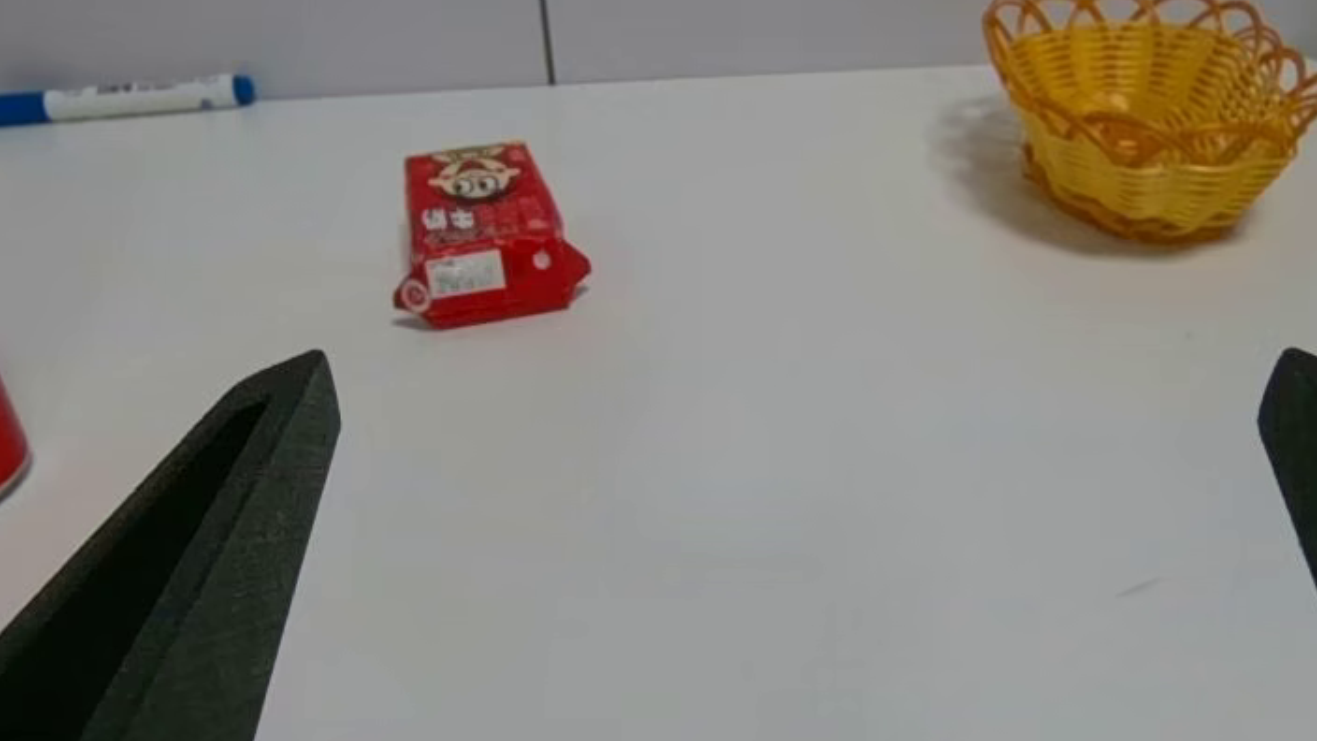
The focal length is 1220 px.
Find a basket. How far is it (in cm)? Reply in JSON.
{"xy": [1168, 94], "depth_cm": 49.8}
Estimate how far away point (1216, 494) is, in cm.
32.8
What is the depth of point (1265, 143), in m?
0.422
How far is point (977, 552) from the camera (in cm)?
31.4
